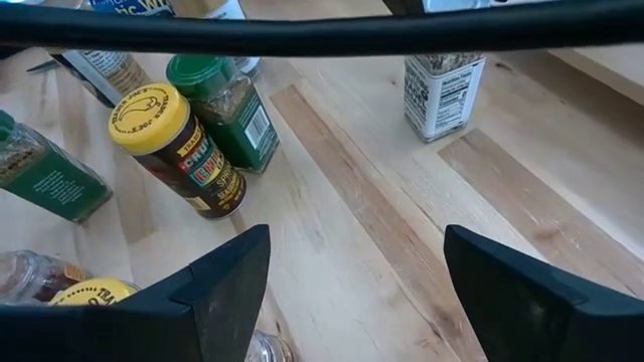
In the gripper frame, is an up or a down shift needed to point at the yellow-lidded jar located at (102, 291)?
down

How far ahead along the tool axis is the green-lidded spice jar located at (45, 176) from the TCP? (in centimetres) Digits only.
14.9

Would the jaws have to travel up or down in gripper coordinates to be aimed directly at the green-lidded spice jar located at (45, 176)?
down

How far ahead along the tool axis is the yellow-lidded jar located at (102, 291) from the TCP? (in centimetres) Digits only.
2.0

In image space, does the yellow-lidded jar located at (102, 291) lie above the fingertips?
No

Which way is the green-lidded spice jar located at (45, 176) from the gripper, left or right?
left

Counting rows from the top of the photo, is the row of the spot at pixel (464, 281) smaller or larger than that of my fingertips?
Larger

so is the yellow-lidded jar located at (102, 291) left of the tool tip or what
Yes

